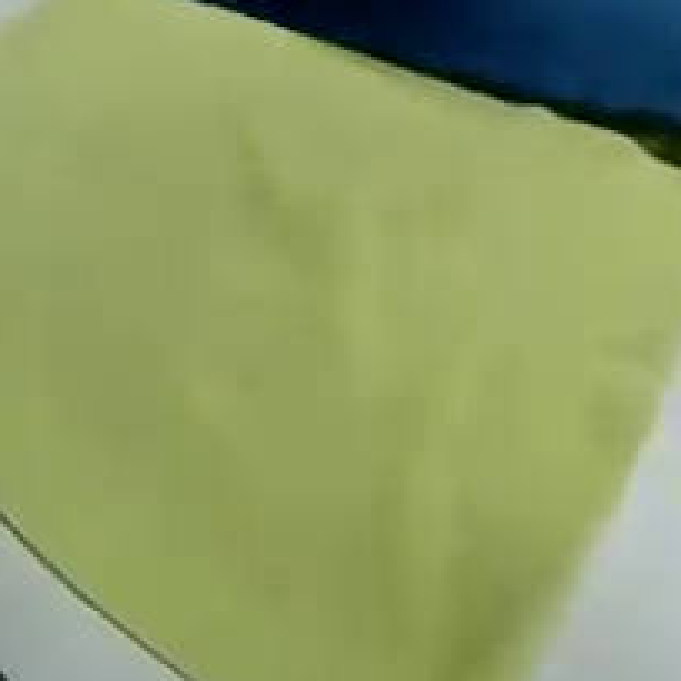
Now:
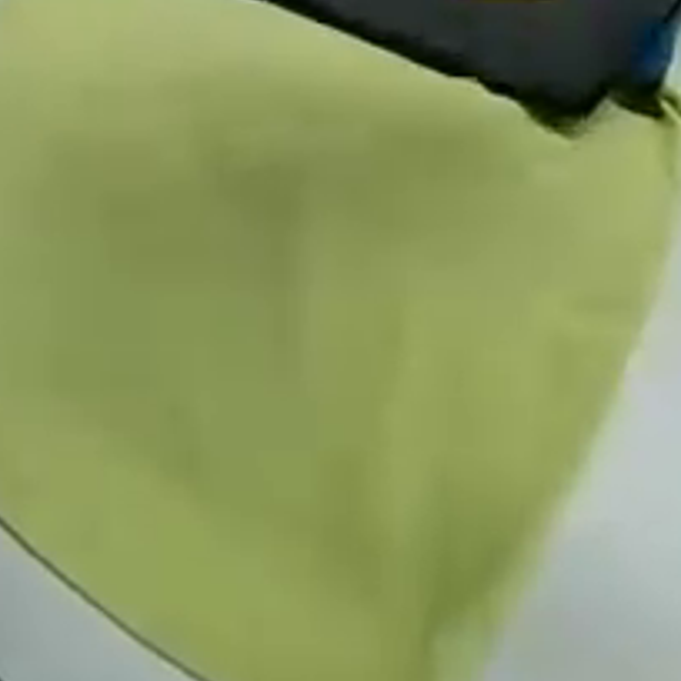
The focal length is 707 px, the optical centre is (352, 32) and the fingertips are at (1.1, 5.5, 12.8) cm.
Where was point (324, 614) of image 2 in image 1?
[350, 644]
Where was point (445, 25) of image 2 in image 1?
[484, 60]
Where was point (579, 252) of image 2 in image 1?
[605, 293]
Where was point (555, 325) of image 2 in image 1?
[583, 366]
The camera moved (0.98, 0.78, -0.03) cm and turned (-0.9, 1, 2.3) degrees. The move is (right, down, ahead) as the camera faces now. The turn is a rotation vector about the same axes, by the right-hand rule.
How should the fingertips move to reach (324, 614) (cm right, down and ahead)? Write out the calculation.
In image 1: (350, 644)
Lens distortion: too large to triangulate
Depth ≈ 12.5 cm
Right of the camera ≈ -0.7 cm
Down from the camera ≈ 13.7 cm
Offset = (right, down, depth) − fingertips = (-0.7, 13.7, 12.5) − (1.1, 5.5, 12.8) = (-1.8, 8.2, -0.3) cm
Between the fingers? no
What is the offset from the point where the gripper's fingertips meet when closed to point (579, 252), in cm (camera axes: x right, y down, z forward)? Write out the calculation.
In image 1: (605, 293)
Lens distortion: too large to triangulate
Depth ≈ 20.6 cm
Right of the camera ≈ 7.1 cm
Down from the camera ≈ 6.9 cm
Offset = (right, down, depth) − fingertips = (7.1, 6.9, 20.6) − (1.1, 5.5, 12.8) = (6.0, 1.4, 7.8) cm
Between the fingers? no
